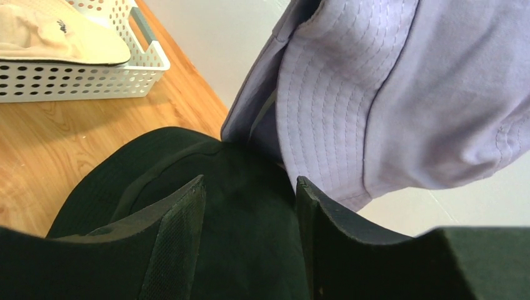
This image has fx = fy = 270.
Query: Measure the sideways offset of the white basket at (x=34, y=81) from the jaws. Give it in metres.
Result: Left 0.27 metres.
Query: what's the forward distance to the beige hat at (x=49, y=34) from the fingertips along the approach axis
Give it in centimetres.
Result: About 27 centimetres.
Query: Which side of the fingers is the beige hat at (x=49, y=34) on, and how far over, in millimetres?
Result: Left 283 millimetres.
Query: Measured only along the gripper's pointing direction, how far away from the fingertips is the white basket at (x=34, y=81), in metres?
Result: About 0.19 metres.
